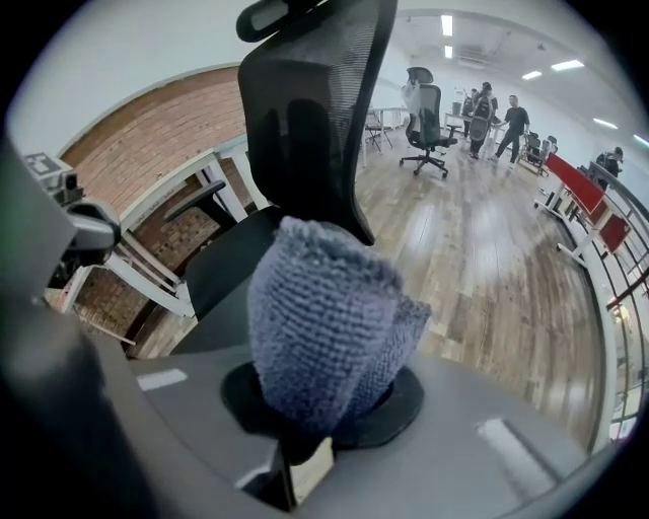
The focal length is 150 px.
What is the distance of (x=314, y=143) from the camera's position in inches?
11.21

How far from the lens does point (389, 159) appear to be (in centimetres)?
200.1

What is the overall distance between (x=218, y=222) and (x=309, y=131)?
0.48 meters

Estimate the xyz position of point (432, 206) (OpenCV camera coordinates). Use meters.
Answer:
(0.964, -0.481, 1.196)

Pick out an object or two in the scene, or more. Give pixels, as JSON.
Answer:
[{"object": "cloth", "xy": [318, 325]}]

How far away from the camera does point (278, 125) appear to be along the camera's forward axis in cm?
31.7

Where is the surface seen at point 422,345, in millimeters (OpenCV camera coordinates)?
(446, 402, 593)

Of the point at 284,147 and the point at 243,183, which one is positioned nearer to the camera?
the point at 284,147

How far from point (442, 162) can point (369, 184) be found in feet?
4.14

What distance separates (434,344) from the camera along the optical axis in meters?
0.58

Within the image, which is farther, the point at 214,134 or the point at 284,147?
the point at 214,134

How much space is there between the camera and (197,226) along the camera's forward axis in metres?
1.15

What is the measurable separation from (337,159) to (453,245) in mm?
1081

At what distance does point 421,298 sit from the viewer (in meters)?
0.74

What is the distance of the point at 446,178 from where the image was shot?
4.873 feet

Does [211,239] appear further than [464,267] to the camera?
Yes

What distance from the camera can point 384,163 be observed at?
1.92 metres

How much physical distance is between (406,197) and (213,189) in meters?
1.51
